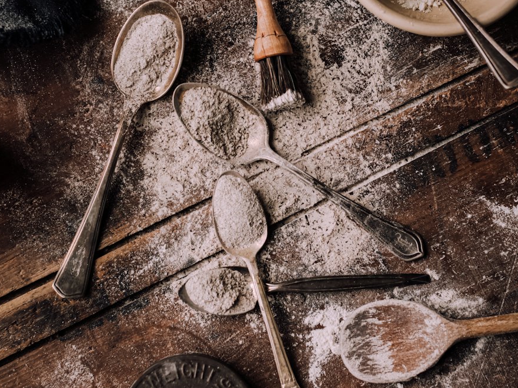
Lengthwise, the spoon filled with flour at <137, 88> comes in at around 17.9 cm.
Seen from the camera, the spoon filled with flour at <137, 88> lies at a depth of 39.2 cm.
